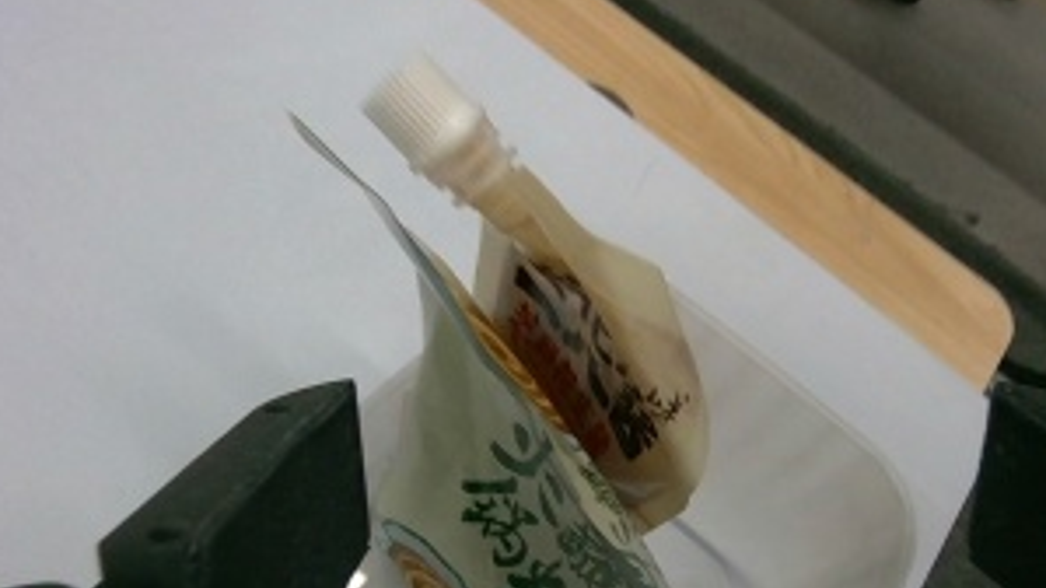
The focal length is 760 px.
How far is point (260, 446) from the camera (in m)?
0.078
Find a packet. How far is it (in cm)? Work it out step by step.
Location: (575, 299)
Opposite edges: (409, 63), (702, 473)
Apparent span = √((702 - 409)² + (473 - 63)²) = 504 px
True span ≈ 9.7 cm
Distance from the camera = focal length · true span / apparent span = 760 · 9.7 / 504 = 14.6 cm
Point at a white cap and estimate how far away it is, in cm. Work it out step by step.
Location: (439, 127)
Opposite edges: (388, 80), (492, 184)
Apparent span = √((492 - 388)² + (184 - 80)²) = 147 px
True span ≈ 2.8 cm
Distance from the camera = focal length · true span / apparent span = 760 · 2.8 / 147 = 14.5 cm
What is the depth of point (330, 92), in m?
0.343
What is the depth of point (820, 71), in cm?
146.7
